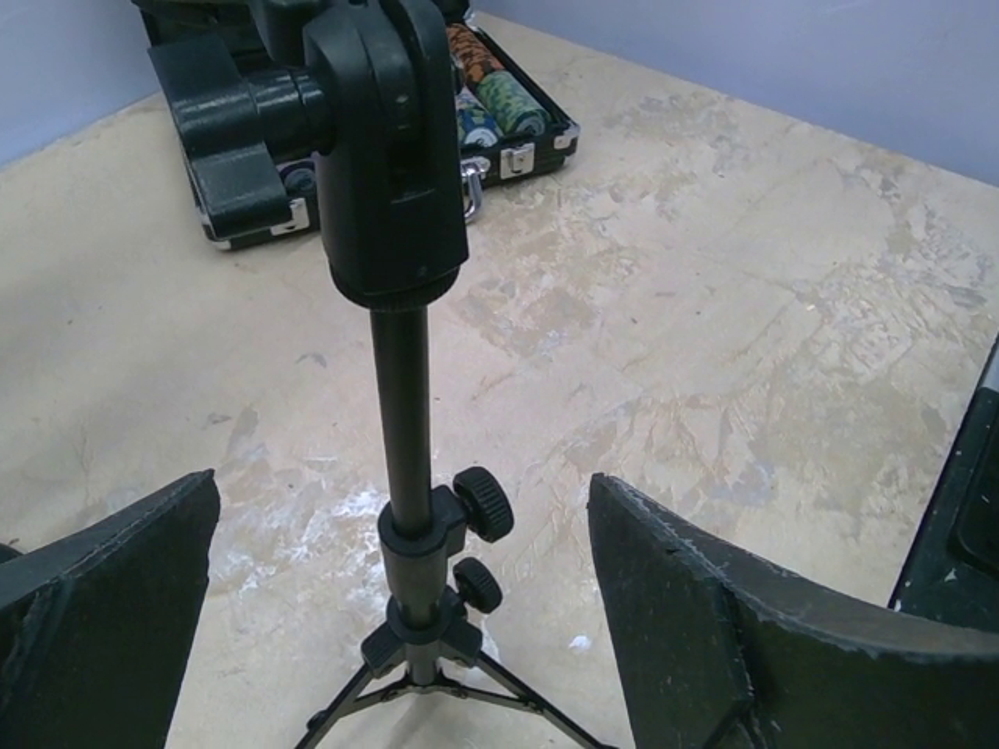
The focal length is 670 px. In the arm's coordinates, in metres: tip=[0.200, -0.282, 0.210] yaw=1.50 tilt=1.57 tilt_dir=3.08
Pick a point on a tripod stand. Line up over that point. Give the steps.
Tripod stand: pixel (356, 102)
Spot straight below the gripper: (402, 490)
Gap right in the image ≈ 0.000 m
Gap up in the image ≈ 0.003 m
Image right, in the arm's axes = (cos(yaw), sin(yaw)) = (cos(1.50), sin(1.50)) = (0.071, 0.997)
Image up, in the arm's axes = (-sin(yaw), cos(yaw)) = (-0.997, 0.071)
Move = gap right × image right + gap up × image up = 0.000 × (0.071, 0.997) + 0.003 × (-0.997, 0.071) = (-0.003, 0.000) m
Target = tip + move = (0.200, -0.282) + (-0.003, 0.000) = (0.197, -0.282) m
Length of the move = √((-0.003)² + 0.000²) = 0.003 m
Lined up already (within 0.02 m)? 0.003 < 0.02, so yes
